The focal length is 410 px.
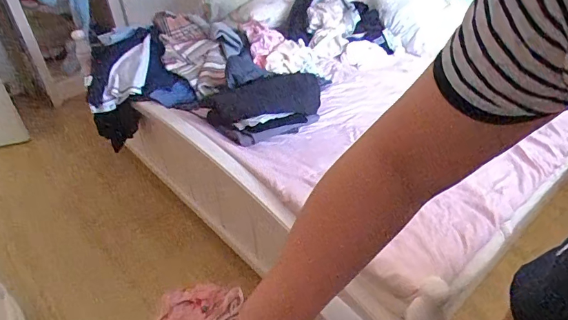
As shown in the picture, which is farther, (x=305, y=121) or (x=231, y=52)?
(x=231, y=52)

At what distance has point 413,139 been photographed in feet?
1.160

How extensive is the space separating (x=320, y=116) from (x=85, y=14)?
4.543ft

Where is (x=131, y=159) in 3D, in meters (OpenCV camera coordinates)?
(-0.598, -0.001, 1.593)

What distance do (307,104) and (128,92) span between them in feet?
1.814

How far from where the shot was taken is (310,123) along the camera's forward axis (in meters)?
1.234

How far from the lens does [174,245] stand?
1.314 m

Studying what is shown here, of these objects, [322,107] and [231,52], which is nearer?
[322,107]

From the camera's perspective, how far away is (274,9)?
170.7 centimetres

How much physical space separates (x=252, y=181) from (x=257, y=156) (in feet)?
0.490

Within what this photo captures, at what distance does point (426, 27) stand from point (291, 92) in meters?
0.679

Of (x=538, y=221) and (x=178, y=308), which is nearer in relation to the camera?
(x=178, y=308)

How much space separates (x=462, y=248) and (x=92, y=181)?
1285mm

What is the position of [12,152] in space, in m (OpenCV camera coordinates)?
(-1.092, -0.029, 1.633)

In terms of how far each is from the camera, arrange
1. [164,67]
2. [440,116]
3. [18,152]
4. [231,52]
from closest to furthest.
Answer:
[440,116] < [164,67] < [231,52] < [18,152]

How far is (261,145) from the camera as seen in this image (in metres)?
1.137

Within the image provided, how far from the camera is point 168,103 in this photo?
1264 millimetres

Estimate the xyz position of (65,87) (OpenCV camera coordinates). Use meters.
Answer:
(-1.057, -0.348, 1.963)

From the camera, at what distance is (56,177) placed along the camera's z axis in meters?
1.561

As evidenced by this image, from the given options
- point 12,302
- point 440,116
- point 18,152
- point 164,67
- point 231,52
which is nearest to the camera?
point 440,116

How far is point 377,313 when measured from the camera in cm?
75.8

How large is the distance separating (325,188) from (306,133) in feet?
2.717

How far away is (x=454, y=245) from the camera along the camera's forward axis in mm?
869
